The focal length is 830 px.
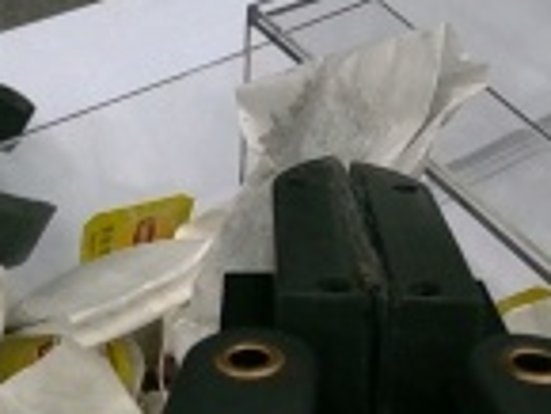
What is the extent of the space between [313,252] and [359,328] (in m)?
0.012

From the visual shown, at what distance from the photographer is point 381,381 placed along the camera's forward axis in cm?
8.2

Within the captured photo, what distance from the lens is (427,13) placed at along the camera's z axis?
0.258 metres

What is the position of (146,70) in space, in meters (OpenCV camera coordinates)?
(-0.058, -0.061, 0.368)

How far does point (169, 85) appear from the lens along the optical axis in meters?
0.204

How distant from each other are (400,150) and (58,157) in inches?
3.65

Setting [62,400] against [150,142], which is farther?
[150,142]

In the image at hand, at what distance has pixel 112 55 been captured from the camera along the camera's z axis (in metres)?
0.374

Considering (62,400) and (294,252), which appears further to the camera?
(62,400)

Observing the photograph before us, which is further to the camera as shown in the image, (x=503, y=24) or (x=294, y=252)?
(x=503, y=24)

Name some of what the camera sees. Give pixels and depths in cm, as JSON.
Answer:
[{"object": "crumpled white tea bag", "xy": [355, 112], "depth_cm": 14.7}]

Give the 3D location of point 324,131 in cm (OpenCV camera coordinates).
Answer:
(0.9, -1.3, 14.5)

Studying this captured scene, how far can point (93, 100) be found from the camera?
0.352m

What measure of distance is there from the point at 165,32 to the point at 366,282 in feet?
1.056

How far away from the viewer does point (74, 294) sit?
7.18 inches

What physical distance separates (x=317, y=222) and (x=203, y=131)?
13.0 cm

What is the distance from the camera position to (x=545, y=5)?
0.301 m

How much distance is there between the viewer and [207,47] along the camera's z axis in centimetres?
38.3
